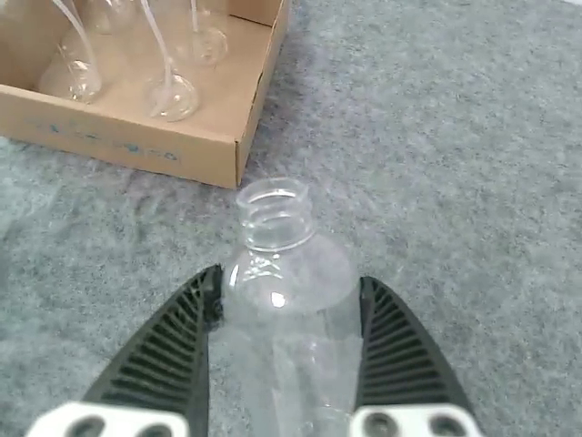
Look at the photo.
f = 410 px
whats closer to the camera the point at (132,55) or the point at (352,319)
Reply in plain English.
In the depth comparison of the point at (132,55) and the point at (352,319), the closer one is the point at (352,319).
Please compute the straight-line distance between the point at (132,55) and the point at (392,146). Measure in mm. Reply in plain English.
From the point at (132,55) to the point at (392,146) it is 201 mm.
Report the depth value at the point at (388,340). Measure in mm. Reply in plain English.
The depth of the point at (388,340) is 102 mm.
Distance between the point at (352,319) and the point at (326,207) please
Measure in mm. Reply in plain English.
The direct distance between the point at (352,319) and the point at (326,207) works out to 139 mm.
